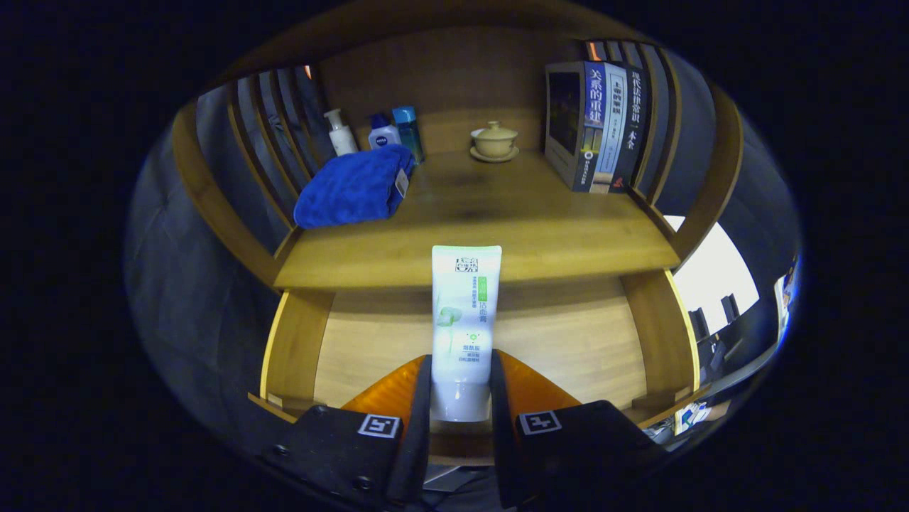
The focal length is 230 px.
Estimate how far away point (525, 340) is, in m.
0.31
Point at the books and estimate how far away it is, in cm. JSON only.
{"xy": [608, 127], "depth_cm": 20.7}
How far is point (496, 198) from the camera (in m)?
0.32
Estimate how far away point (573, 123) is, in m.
0.24
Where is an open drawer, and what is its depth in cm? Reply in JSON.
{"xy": [568, 341], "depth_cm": 29.4}
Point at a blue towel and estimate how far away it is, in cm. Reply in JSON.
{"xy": [353, 186], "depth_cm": 29.0}
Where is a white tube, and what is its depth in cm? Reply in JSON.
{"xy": [464, 320], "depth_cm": 12.7}
